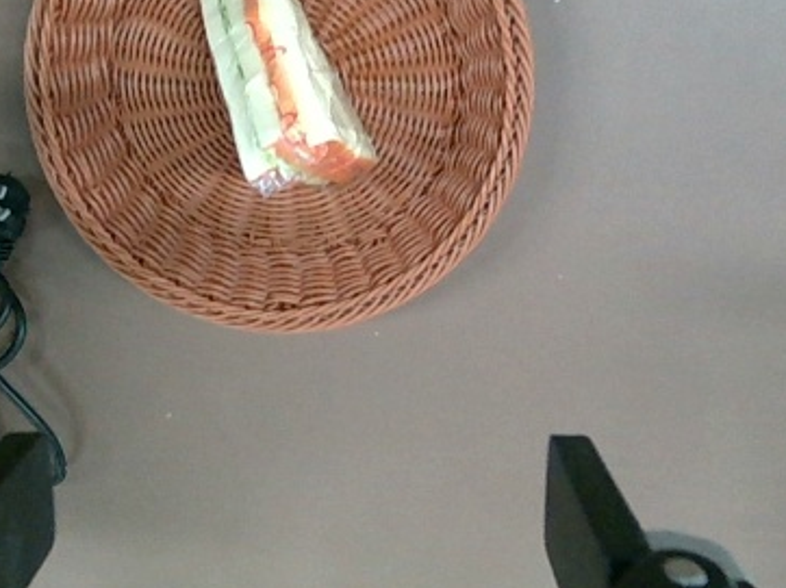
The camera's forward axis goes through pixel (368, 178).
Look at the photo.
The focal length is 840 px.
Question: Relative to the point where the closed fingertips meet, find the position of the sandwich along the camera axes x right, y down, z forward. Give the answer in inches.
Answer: (-1.3, -4.2, 10.5)

